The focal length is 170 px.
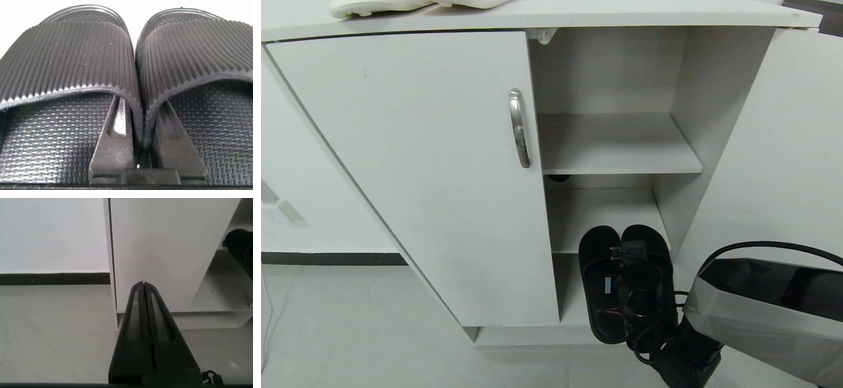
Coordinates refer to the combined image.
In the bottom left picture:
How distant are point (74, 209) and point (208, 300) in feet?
1.54

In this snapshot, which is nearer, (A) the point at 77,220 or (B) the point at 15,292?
(A) the point at 77,220

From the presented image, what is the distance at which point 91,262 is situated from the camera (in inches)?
23.76

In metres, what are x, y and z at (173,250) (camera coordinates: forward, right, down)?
(0.326, 0.089, -0.080)

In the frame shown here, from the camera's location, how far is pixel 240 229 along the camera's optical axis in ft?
1.16

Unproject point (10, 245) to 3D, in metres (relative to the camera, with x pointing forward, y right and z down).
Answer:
(0.553, -0.372, -0.153)

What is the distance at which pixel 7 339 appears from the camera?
1.800 ft

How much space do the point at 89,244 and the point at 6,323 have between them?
38.8 cm

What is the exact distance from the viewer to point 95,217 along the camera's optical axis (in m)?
0.49

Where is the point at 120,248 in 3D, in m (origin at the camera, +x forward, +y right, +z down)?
(0.318, -0.010, -0.081)

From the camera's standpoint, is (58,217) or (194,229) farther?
(58,217)

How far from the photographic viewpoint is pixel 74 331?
1.853 ft

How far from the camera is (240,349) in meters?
0.54

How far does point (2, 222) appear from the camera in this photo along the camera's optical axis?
0.50 metres

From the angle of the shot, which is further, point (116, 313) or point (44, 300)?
point (44, 300)

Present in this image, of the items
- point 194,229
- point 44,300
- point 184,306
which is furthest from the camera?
point 44,300

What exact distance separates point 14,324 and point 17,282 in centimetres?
16.5

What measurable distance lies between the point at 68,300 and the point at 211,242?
500 millimetres

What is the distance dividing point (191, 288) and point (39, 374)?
0.48 metres

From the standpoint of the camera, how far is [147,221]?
0.923 feet

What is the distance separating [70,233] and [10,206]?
0.17 meters

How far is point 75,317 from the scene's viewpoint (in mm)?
592

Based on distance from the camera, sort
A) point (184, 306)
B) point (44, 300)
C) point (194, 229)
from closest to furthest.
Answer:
point (194, 229), point (184, 306), point (44, 300)
